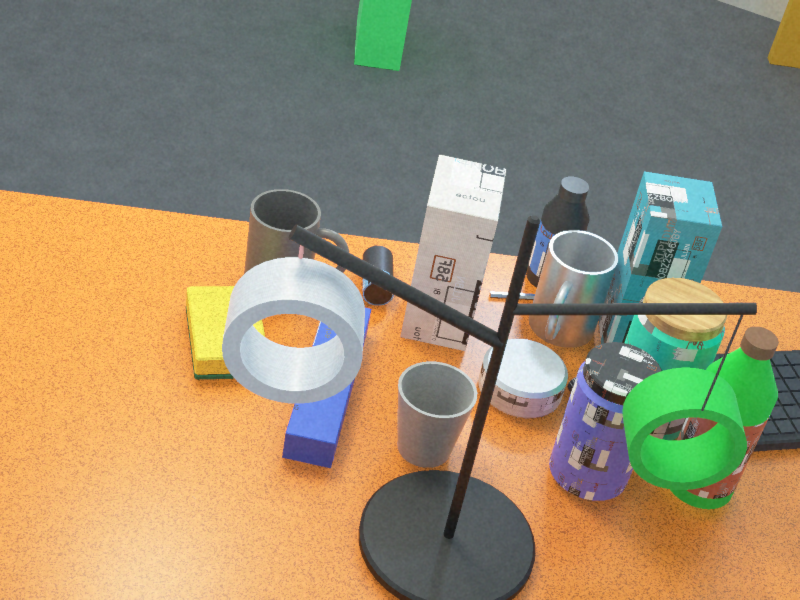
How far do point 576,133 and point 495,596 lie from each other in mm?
2299

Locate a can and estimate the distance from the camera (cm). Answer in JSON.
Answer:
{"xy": [527, 379], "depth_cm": 131.5}

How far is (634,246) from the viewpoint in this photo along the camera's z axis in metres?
1.340

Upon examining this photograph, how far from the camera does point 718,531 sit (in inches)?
49.19

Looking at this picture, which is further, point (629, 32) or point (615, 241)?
point (629, 32)

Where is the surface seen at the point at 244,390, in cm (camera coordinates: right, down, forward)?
(-14.9, 8.7, 129.4)

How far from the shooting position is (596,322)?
141.4 centimetres

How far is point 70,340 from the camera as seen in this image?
1.310m

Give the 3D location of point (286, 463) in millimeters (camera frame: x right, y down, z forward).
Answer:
(-103, 149, 1232)

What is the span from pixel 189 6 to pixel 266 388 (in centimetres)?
265.4

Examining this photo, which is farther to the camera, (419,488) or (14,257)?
(14,257)

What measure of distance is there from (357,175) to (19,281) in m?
1.714

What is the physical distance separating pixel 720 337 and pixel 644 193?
16.8 centimetres

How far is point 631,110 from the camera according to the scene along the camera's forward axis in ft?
11.267

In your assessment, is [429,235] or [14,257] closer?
[429,235]

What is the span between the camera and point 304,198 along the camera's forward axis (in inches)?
54.75

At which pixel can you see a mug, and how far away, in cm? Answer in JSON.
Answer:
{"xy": [573, 285], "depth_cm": 136.2}

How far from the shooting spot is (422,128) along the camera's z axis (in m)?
3.221

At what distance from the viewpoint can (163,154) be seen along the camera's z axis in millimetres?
2980
